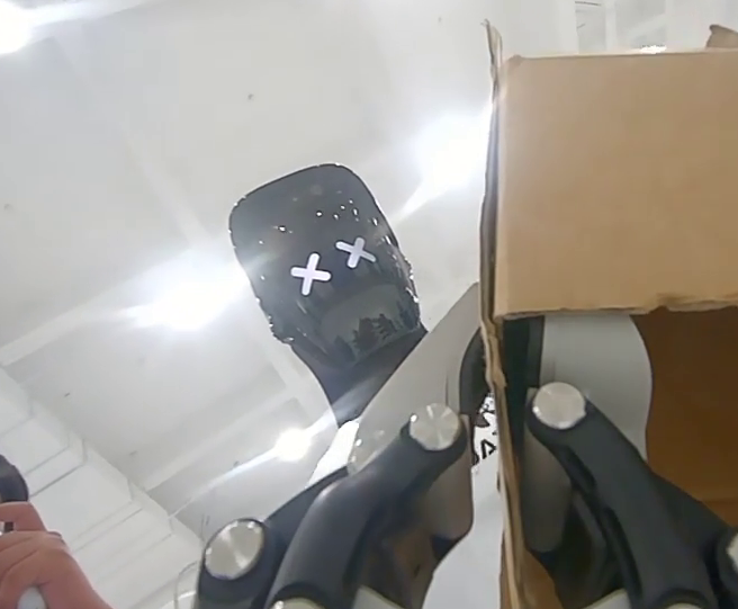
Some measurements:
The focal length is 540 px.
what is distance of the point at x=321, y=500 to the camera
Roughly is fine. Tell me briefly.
81 millimeters from the camera.
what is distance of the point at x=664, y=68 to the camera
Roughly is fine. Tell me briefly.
118 millimeters from the camera.
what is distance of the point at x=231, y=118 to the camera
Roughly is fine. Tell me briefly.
4277 millimeters from the camera.
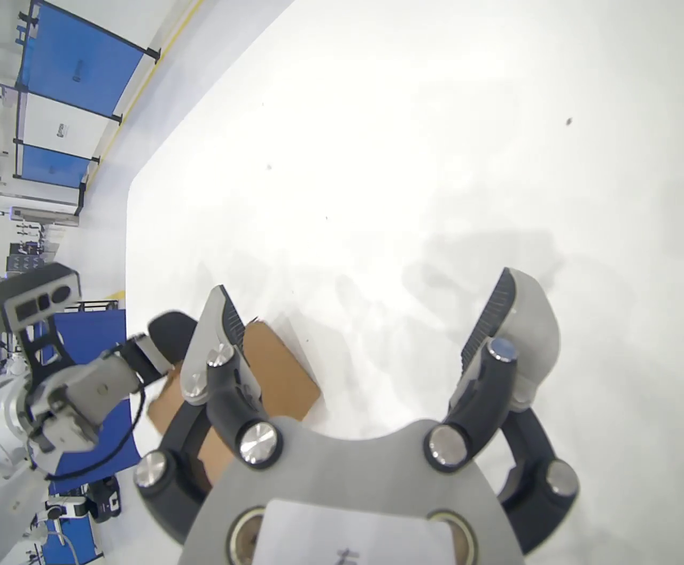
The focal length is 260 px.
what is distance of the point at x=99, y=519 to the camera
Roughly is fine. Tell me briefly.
2715 millimeters from the camera.
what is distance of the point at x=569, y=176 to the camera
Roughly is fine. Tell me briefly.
130 millimeters from the camera.
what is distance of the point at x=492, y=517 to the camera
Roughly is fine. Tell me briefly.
47 millimeters from the camera.
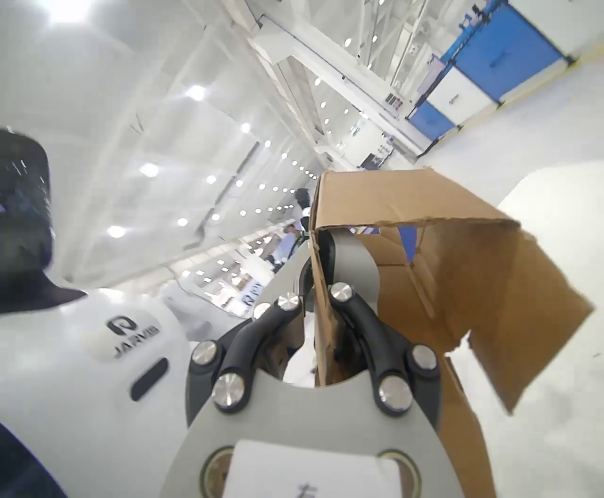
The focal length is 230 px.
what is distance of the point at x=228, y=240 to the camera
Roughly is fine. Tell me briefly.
7059 millimeters from the camera.
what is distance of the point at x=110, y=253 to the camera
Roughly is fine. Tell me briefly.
4158 millimeters from the camera.
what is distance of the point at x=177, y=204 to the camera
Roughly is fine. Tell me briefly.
4925 millimeters from the camera.
